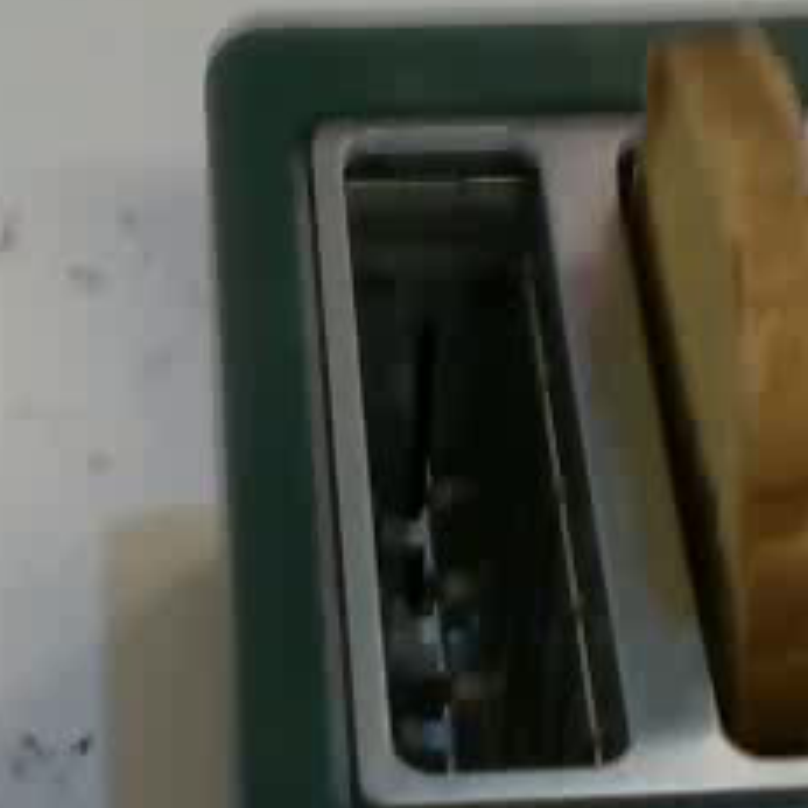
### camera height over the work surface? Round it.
approx. 42 centimetres

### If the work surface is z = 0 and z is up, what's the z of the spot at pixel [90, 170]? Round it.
approx. 0 centimetres

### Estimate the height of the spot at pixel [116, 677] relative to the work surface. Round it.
approx. 0 centimetres

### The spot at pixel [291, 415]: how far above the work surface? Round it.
approx. 16 centimetres

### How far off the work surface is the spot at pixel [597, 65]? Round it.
approx. 16 centimetres

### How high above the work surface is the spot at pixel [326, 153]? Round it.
approx. 16 centimetres

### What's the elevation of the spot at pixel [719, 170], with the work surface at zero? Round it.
approx. 21 centimetres

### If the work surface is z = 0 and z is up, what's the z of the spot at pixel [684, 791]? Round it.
approx. 16 centimetres

